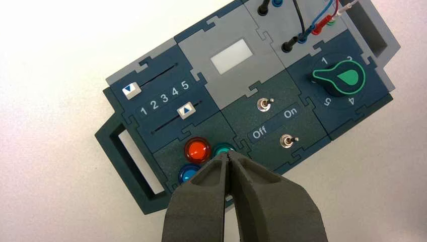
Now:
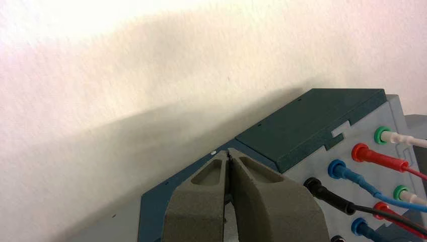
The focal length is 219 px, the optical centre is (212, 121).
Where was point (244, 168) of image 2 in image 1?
on the gripper
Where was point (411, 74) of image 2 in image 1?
[412, 43]
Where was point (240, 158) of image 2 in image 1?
on the gripper
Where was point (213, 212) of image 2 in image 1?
on the gripper
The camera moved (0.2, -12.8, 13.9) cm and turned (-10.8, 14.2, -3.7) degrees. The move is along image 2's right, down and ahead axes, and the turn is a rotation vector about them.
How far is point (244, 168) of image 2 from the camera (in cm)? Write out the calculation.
Match in image 1: it moves with the camera, so can't triangulate
Depth by eye ≈ 10.2 cm
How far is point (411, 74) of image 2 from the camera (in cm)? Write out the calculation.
Match in image 1: (412, 43)
Lens distortion: small
Without the rotation = (412, 43) rotated by (10.8, -14.2, 3.7) degrees = (345, 22)
Disparity in x = 345 − 411 = -66 px
Pixels from centre = 345 − 212 = 133 px
Depth = (focal length × move right − pixels from centre × move ahead) / disparity = (219 × 0.2 − 133 × 13.9) / (-66) = (43.8 − 1848.7) / (-66) = -1804.9 / (-66) = 27.3 cm
